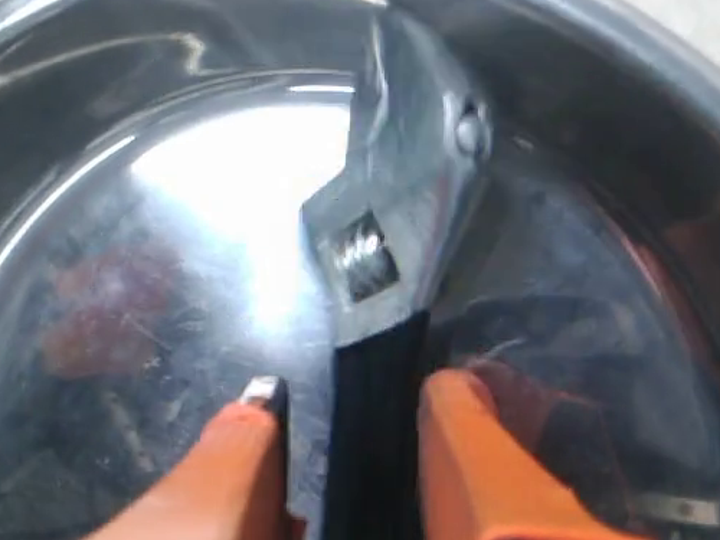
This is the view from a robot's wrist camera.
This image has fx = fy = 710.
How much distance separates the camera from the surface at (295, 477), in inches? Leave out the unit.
6
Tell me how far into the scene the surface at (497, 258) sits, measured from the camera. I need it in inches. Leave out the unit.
5
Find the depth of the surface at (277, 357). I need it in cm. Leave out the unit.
15
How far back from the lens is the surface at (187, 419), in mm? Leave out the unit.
154
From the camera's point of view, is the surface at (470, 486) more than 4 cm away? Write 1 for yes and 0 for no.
1
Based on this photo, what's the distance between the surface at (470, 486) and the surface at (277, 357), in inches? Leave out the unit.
3
